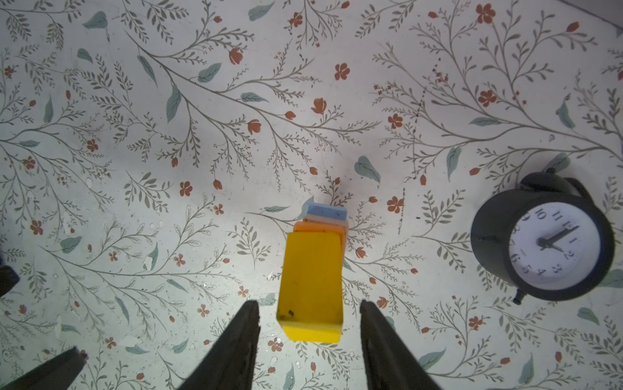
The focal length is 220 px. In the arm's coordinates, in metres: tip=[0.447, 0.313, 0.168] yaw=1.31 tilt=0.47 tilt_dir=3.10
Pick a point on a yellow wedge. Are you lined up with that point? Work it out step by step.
Yellow wedge: at (311, 287)
Going straight down, the gripper lands at: (311, 293)
Offset right in the picture ≈ -0.001 m
Offset up in the picture ≈ 0.002 m
Picture right, in the arm's axes = (cos(yaw), sin(yaw)) = (cos(1.31), sin(1.31)) = (0.258, 0.966)
Picture up, in the arm's axes = (-sin(yaw), cos(yaw)) = (-0.966, 0.258)
Move = offset right * picture right + offset up * picture up = -0.001 * (0.258, 0.966) + 0.002 * (-0.966, 0.258) = (-0.002, 0.000) m
Target = tip + move = (0.447, 0.313) + (-0.002, 0.000) = (0.445, 0.313) m
Length of the move = sqrt((-0.002)^2 + 0.000^2) = 0.002 m
Lined up (within 0.02 m)? 0.002 < 0.02, so yes
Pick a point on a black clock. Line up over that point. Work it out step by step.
Black clock: at (543, 243)
Going straight down, the gripper lands at: (311, 293)
Offset right in the picture ≈ 0.194 m
Offset up in the picture ≈ 0.005 m
Picture right, in the arm's axes = (cos(yaw), sin(yaw)) = (cos(1.31), sin(1.31)) = (0.258, 0.966)
Picture up, in the arm's axes = (-sin(yaw), cos(yaw)) = (-0.966, 0.258)
Move = offset right * picture right + offset up * picture up = 0.194 * (0.258, 0.966) + 0.005 * (-0.966, 0.258) = (0.045, 0.189) m
Target = tip + move = (0.447, 0.313) + (0.045, 0.189) = (0.492, 0.502) m
Length of the move = sqrt(0.045^2 + 0.189^2) = 0.194 m
Lined up to begin with (within 0.02 m)? 0.194 >= 0.02, so no
